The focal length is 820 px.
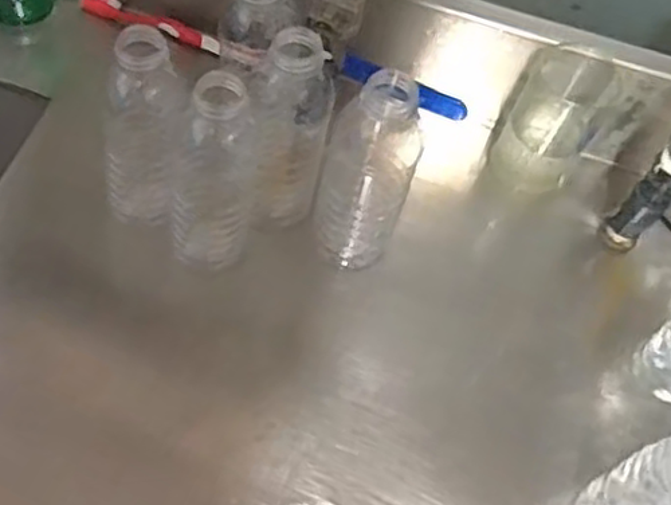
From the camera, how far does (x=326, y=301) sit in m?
0.591

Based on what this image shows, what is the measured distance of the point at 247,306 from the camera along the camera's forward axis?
58.2 cm

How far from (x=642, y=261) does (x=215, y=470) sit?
36.6 centimetres

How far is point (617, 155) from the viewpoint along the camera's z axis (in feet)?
2.281

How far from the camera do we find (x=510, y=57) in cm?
73.1

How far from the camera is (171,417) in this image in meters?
0.531

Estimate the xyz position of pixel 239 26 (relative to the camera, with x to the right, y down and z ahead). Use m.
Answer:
(-0.063, -0.147, 0.518)

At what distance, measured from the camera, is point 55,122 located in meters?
0.638

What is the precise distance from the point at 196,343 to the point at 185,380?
2.7cm

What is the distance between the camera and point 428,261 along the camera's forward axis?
0.802 meters

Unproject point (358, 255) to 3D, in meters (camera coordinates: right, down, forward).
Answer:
(0.014, 0.001, 0.601)

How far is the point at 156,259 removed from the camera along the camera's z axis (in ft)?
1.906

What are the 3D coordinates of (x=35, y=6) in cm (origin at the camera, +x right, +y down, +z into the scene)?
(-26.0, -21.4, 66.8)

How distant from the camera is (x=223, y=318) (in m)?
0.572
